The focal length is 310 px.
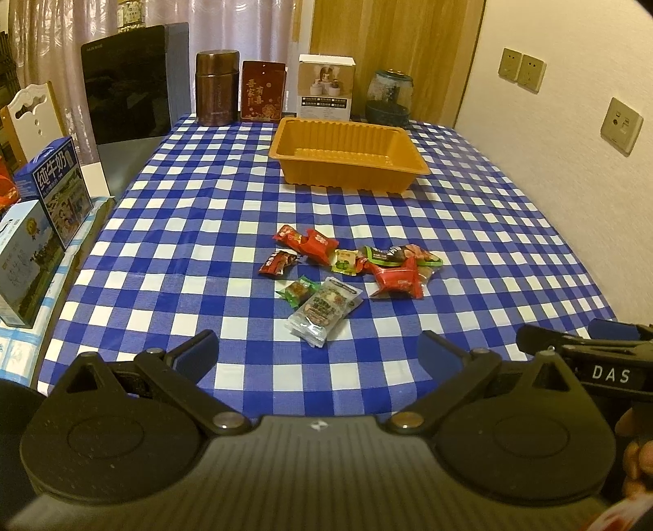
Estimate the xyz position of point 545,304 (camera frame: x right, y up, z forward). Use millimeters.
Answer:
(348, -73, 369)

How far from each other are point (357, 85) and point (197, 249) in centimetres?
68.8

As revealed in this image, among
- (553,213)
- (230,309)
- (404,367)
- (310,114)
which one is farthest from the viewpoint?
(310,114)

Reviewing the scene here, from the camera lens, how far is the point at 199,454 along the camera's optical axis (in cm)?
4.7

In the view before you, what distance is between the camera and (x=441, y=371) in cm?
10.6

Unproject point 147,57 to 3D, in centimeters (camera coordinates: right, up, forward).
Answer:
(-52.1, 60.8, 66.6)

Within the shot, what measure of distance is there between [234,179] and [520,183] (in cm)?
68.2

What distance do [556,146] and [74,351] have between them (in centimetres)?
92.2

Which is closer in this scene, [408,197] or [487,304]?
[487,304]

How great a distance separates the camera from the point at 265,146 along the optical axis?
0.63 m

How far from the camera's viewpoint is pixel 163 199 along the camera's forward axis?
456 mm

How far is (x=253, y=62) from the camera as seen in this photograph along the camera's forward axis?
618mm

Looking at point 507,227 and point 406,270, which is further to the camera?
point 507,227

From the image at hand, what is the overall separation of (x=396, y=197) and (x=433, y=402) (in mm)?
504

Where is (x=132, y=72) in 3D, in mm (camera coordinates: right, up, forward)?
(-580, 576, 686)

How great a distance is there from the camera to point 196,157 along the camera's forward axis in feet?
1.87

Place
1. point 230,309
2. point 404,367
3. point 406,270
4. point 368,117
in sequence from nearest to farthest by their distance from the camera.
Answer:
1. point 404,367
2. point 230,309
3. point 406,270
4. point 368,117

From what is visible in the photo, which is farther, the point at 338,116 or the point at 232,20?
the point at 232,20

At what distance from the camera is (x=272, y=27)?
1233 mm

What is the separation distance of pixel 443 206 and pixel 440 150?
298 millimetres

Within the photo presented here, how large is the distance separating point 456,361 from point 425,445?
0.05 m

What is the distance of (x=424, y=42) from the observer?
0.69m

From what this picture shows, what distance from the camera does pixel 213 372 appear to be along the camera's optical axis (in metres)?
0.27
